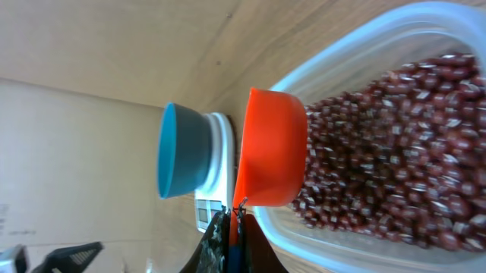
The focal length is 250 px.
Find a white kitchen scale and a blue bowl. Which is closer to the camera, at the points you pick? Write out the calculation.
White kitchen scale: at (213, 194), depth ≈ 41.4 cm
Blue bowl: at (184, 144), depth ≈ 36.2 cm
Comparison: 36.2 < 41.4
Closer to the camera: blue bowl
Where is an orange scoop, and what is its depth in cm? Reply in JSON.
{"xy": [274, 142], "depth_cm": 10.8}
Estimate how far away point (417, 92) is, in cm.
12.6
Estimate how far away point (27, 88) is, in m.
0.980
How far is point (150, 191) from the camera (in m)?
1.148
